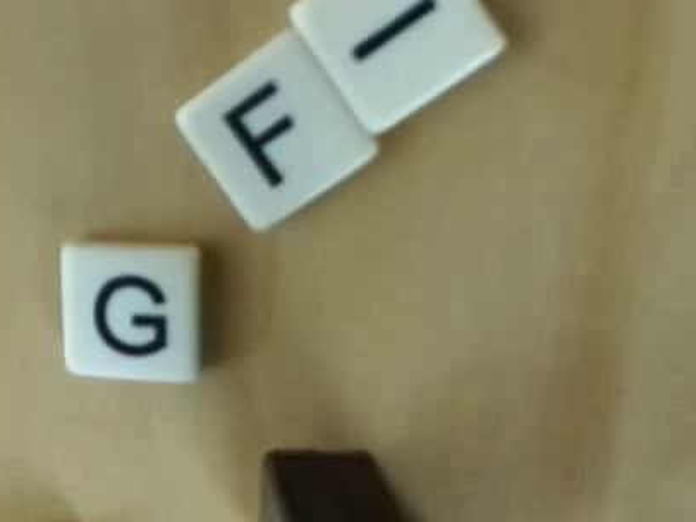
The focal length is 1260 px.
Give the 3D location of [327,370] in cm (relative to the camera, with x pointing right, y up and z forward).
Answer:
(-0.3, -1.5, 17.1)

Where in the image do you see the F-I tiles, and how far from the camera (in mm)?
(356, 66), 154 mm

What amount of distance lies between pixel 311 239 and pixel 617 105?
1.54 inches

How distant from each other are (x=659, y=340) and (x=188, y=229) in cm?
6.0

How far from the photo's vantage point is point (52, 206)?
168 millimetres

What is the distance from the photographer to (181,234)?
0.549ft

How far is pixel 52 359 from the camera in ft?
0.571

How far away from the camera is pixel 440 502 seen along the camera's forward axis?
0.175 metres

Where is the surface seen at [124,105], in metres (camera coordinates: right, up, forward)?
(-0.029, 0.020, 0.163)

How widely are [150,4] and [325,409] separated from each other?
58mm

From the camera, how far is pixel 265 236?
16.7 centimetres

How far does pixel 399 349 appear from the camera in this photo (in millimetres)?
170

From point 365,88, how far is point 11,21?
4.6 centimetres

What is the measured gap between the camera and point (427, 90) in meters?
0.155

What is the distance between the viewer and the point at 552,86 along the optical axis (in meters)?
0.159
